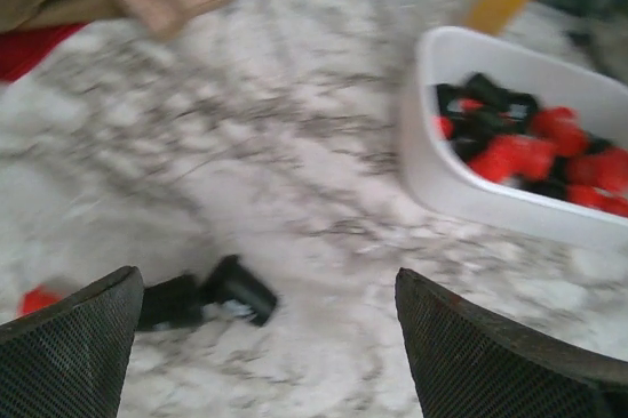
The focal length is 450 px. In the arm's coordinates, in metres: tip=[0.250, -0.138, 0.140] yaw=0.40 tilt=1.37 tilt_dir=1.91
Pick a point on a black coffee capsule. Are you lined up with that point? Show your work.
Black coffee capsule: at (230, 287)
Going straight down, the gripper lands at: (195, 355)
Error right in the image ≈ 0.013 m
Error up in the image ≈ 0.034 m
Image right, in the arm's axes = (cos(yaw), sin(yaw)) = (cos(0.40), sin(0.40)) = (0.921, 0.389)
Image up, in the arm's axes = (-sin(yaw), cos(yaw)) = (-0.389, 0.921)
Move = error right * image right + error up * image up = 0.013 * (0.921, 0.389) + 0.034 * (-0.389, 0.921) = (-0.001, 0.036) m
Target = tip + move = (0.250, -0.138) + (-0.001, 0.036) = (0.249, -0.102) m
Length of the move = sqrt((-0.001)^2 + 0.036^2) = 0.036 m
Lined up (within 0.02 m)? 0.036 >= 0.02, so no
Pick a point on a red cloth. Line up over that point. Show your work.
Red cloth: at (6, 56)
Going straight down, the gripper lands at: (195, 355)
Error right in the image ≈ -0.148 m
Error up in the image ≈ 0.194 m
Image right, in the arm's axes = (cos(yaw), sin(yaw)) = (cos(0.40), sin(0.40)) = (0.921, 0.389)
Image up, in the arm's axes = (-sin(yaw), cos(yaw)) = (-0.389, 0.921)
Move = error right * image right + error up * image up = -0.148 * (0.921, 0.389) + 0.194 * (-0.389, 0.921) = (-0.212, 0.121) m
Target = tip + move = (0.250, -0.138) + (-0.212, 0.121) = (0.038, -0.017) m
Length of the move = sqrt((-0.212)^2 + 0.121^2) = 0.244 m
Lined up before the move (within 0.02 m)? 0.244 >= 0.02, so no
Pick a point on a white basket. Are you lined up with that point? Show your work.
White basket: at (451, 53)
Going straight down, the gripper lands at: (195, 355)
Error right in the image ≈ 0.197 m
Error up in the image ≈ 0.260 m
Image right, in the arm's axes = (cos(yaw), sin(yaw)) = (cos(0.40), sin(0.40)) = (0.921, 0.389)
Image up, in the arm's axes = (-sin(yaw), cos(yaw)) = (-0.389, 0.921)
Move = error right * image right + error up * image up = 0.197 * (0.921, 0.389) + 0.260 * (-0.389, 0.921) = (0.080, 0.316) m
Target = tip + move = (0.250, -0.138) + (0.080, 0.316) = (0.330, 0.178) m
Length of the move = sqrt(0.080^2 + 0.316^2) = 0.326 m
Lined up (within 0.02 m)? 0.326 >= 0.02, so no
